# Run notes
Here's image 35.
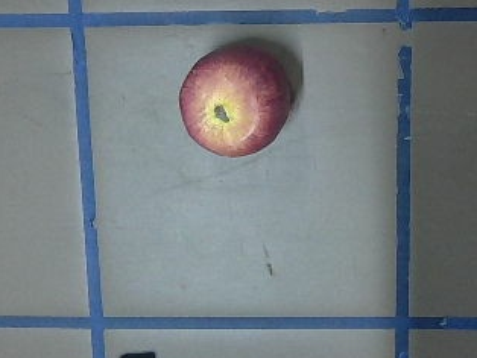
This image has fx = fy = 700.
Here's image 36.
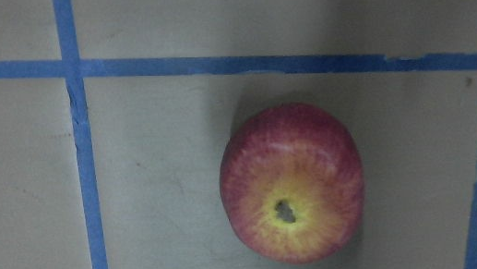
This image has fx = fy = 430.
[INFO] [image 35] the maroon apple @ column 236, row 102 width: 7.4 cm
